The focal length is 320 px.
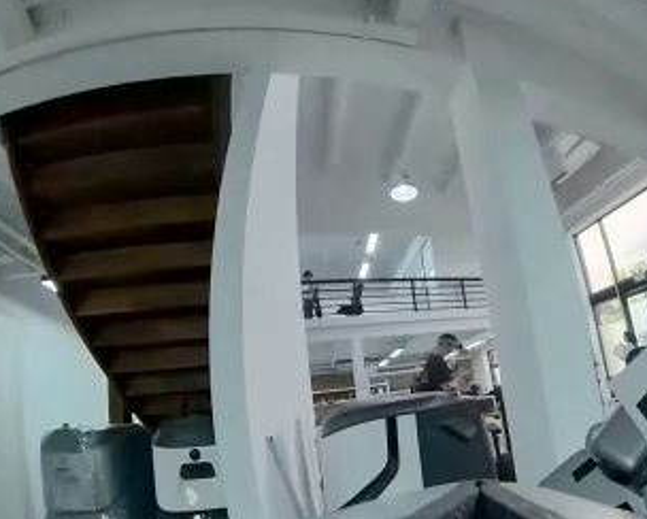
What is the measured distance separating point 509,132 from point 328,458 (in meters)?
1.393

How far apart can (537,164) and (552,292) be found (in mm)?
499

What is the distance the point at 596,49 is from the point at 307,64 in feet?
4.638

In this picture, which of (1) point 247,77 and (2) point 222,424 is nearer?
(2) point 222,424

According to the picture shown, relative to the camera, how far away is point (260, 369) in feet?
3.688

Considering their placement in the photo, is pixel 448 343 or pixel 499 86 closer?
pixel 499 86

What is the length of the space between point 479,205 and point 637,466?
1138 mm

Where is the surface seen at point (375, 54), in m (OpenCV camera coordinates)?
(0.145, -0.833, 1.265)

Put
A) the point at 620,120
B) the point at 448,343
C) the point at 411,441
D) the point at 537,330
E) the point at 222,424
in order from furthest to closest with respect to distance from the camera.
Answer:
the point at 448,343
the point at 620,120
the point at 411,441
the point at 222,424
the point at 537,330

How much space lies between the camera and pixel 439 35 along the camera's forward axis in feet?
4.176

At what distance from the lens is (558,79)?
1251mm

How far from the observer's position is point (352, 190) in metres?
6.634

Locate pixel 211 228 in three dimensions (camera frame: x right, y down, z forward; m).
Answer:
(-0.631, -0.179, 1.982)

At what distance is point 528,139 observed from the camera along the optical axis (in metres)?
1.019

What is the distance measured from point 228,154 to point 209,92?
57.8 cm

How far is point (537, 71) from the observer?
49.12 inches

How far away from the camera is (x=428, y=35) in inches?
49.64

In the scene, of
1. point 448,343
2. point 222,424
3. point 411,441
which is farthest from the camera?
point 448,343

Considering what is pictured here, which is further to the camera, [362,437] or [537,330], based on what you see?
[362,437]

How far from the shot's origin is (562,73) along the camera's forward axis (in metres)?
1.266

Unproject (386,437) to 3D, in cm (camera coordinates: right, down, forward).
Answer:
(18.4, 63.0, 104.4)

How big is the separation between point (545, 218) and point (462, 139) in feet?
1.751

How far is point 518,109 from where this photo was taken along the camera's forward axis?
1.082m
